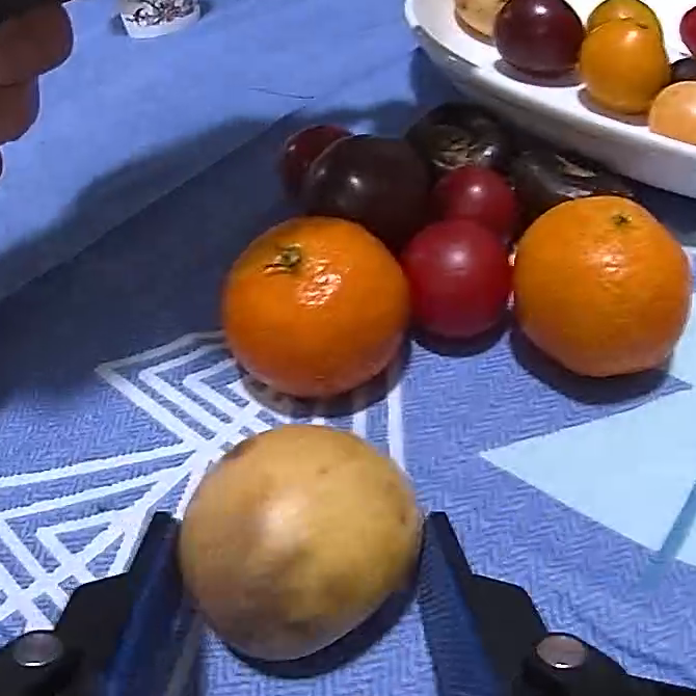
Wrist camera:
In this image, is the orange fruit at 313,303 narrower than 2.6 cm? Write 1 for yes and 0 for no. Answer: 0
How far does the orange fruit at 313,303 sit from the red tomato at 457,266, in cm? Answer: 4
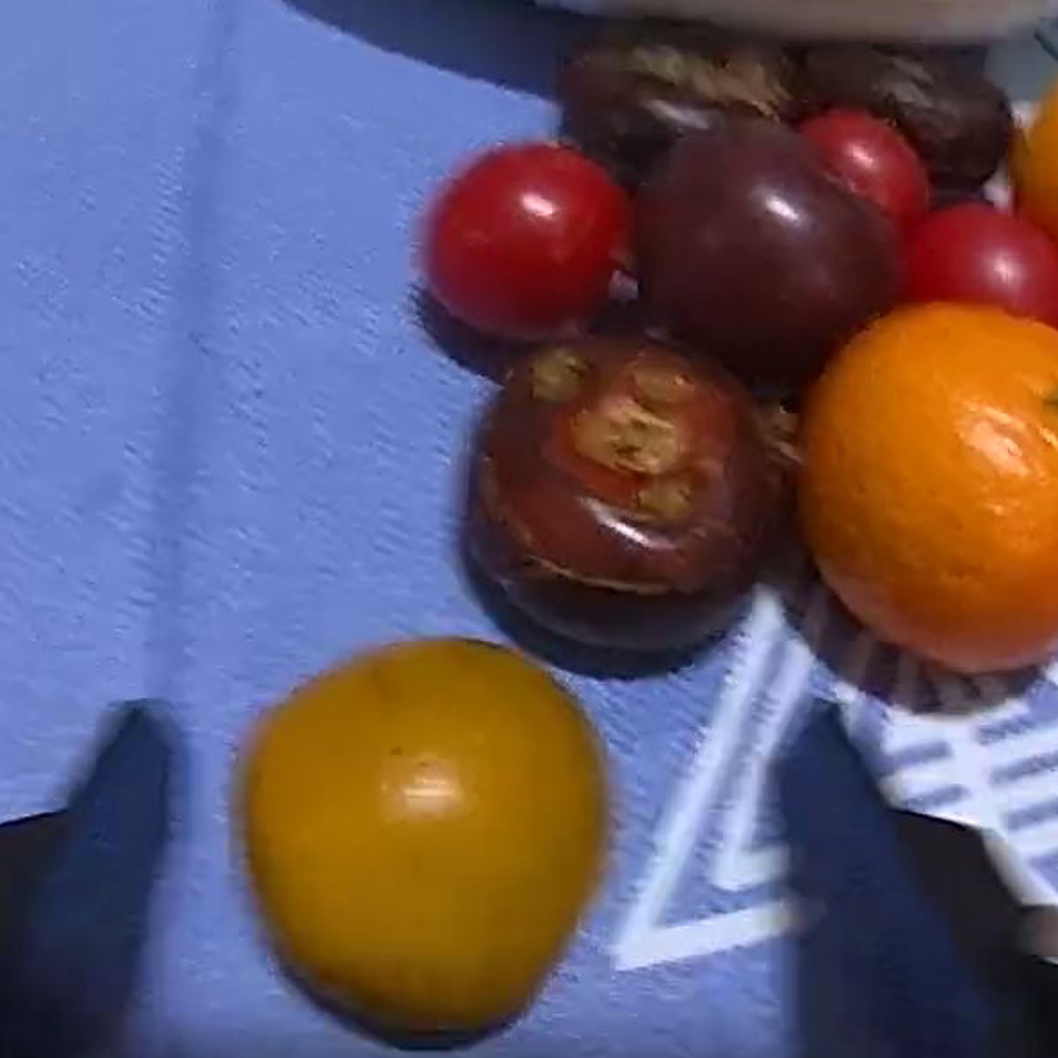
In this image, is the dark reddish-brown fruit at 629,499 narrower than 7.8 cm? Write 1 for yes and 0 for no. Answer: 1
